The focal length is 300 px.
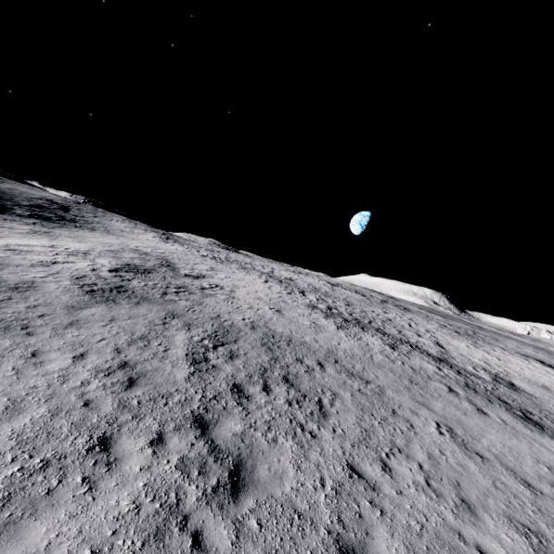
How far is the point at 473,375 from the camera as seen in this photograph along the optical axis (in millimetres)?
18021

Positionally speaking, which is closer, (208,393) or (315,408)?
(208,393)

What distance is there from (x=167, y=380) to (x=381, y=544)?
6547 mm

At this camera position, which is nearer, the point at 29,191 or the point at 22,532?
the point at 22,532

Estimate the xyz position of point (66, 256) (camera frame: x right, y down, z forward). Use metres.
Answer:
(-14.67, -1.37, 20.92)

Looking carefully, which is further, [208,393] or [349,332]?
[349,332]

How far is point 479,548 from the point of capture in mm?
6132

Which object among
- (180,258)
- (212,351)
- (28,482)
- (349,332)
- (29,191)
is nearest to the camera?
(28,482)

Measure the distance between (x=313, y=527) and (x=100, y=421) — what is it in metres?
5.02

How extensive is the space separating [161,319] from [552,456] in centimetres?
1610

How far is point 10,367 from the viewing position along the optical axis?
768 cm

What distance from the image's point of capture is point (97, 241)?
34.5 metres

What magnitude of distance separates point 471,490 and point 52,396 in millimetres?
10858

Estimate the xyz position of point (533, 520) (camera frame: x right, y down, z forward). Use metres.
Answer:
(6.39, 6.08, 7.30)

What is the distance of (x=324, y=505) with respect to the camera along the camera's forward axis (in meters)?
6.18

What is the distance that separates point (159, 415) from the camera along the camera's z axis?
7447mm

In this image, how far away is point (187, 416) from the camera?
7699 mm

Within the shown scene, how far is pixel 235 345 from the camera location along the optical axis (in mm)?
12838

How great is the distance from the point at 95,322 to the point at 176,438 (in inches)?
264

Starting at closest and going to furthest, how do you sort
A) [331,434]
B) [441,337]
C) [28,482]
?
[28,482] → [331,434] → [441,337]

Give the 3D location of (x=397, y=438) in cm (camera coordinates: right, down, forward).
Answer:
(378, 508, 924)

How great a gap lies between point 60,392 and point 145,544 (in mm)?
4334

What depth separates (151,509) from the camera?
5.17m
